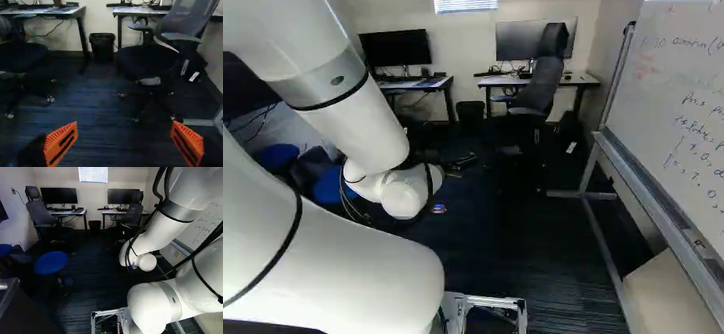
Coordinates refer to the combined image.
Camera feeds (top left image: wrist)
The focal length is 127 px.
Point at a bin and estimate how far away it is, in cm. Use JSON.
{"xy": [101, 47], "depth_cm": 195.2}
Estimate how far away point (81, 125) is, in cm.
117.9
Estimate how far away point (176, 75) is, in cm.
91.8
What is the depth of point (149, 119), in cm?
123.7
